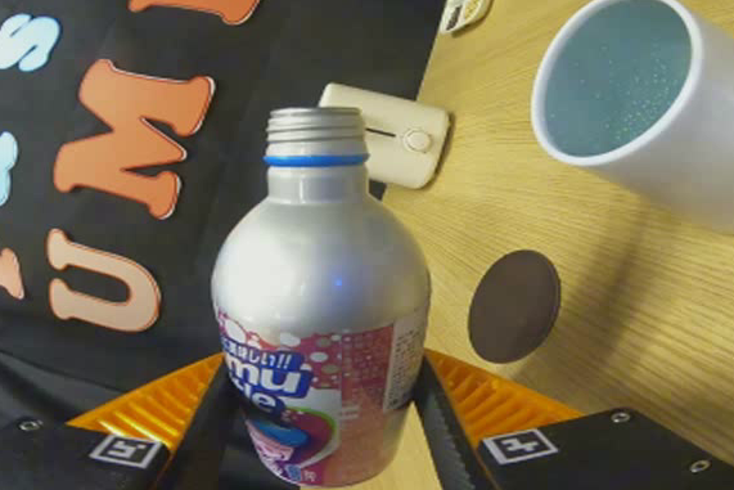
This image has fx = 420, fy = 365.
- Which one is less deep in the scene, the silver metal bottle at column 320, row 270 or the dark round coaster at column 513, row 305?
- Of the dark round coaster at column 513, row 305 and the silver metal bottle at column 320, row 270, the one nearer the lens is the silver metal bottle.
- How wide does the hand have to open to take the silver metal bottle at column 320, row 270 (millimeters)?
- The span of the silver metal bottle at column 320, row 270 from edge to edge is 60 millimetres.
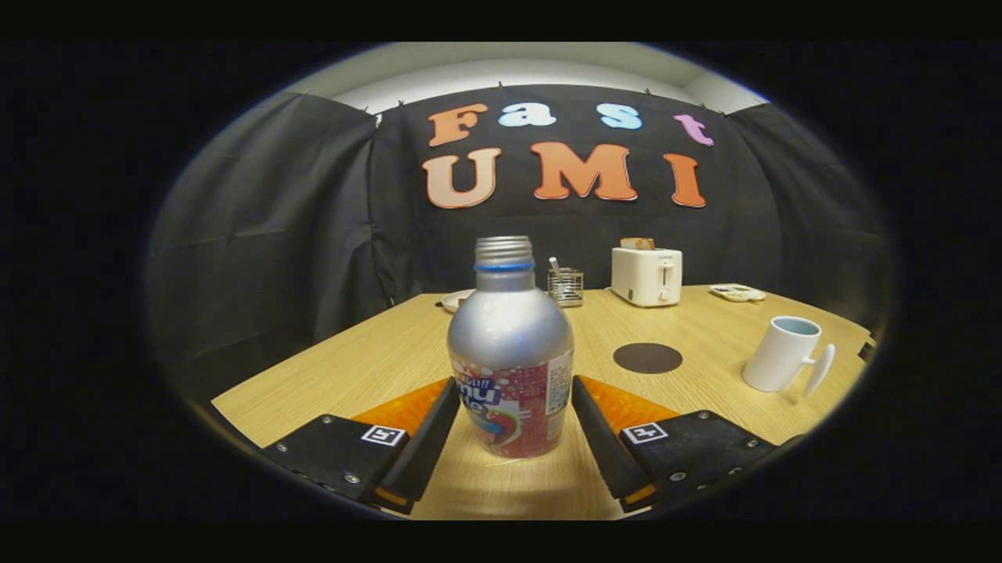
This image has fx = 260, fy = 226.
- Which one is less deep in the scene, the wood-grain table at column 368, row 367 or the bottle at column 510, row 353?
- Of the bottle at column 510, row 353 and the wood-grain table at column 368, row 367, the one nearer the lens is the bottle.
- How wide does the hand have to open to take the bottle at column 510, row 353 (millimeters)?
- The span of the bottle at column 510, row 353 from edge to edge is 67 millimetres.
